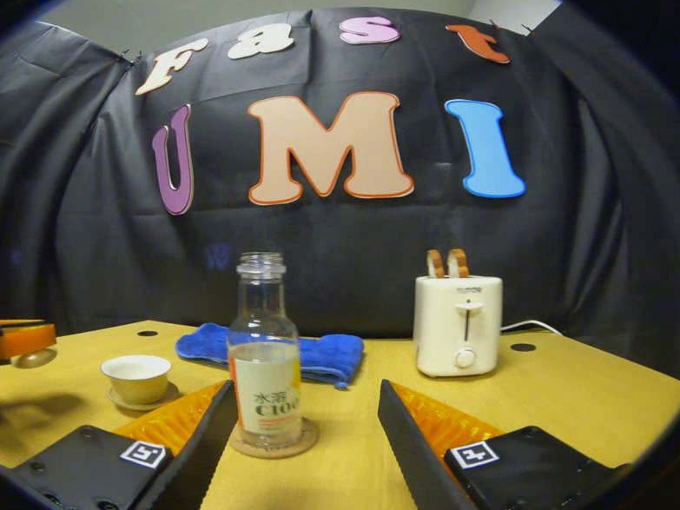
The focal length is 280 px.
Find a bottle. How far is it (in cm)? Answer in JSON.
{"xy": [266, 355], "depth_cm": 20.3}
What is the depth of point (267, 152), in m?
0.609
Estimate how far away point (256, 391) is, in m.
0.199
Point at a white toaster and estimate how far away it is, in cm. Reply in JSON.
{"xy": [458, 326], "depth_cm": 34.7}
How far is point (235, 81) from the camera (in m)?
0.632
